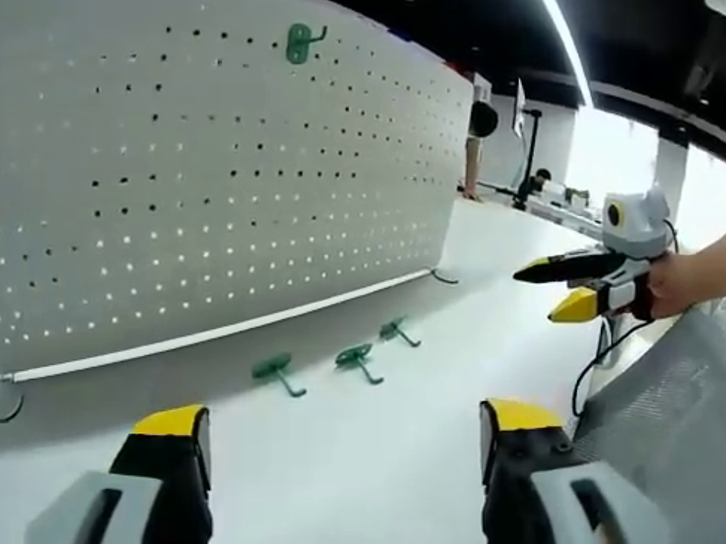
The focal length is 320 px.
Depth of the point at x=204, y=190 from the viewer? I need it in centimetres. No need to be exact. Don't use digits.
Answer: twenty-five centimetres
In this picture, how far from the camera is the point at x=525, y=397? I need it in centimetres. No need to be exact. Don't use digits.
Answer: thirty-one centimetres
Compared with the point at x=185, y=26, is the point at x=365, y=389 farther from the camera? Yes or no?
Answer: yes
Which lies at the greater depth: the point at x=425, y=349 or the point at x=139, y=195?
Answer: the point at x=425, y=349
